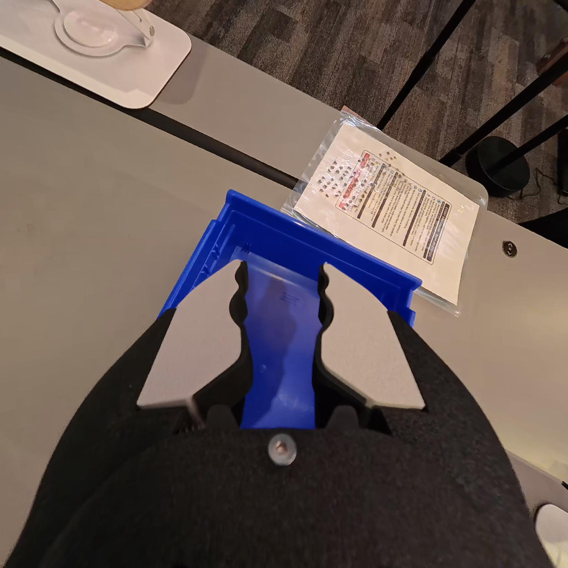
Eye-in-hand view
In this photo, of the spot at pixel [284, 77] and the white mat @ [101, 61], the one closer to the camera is the white mat @ [101, 61].
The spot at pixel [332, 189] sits 364 mm from the camera.
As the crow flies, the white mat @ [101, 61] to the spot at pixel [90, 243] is 262 mm.
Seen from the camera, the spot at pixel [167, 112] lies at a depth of 336 mm.
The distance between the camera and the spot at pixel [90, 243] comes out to 281 mm.
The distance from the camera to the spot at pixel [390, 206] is 382 mm.
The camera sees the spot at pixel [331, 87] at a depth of 1370 mm.
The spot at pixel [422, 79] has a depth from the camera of 1539 mm.
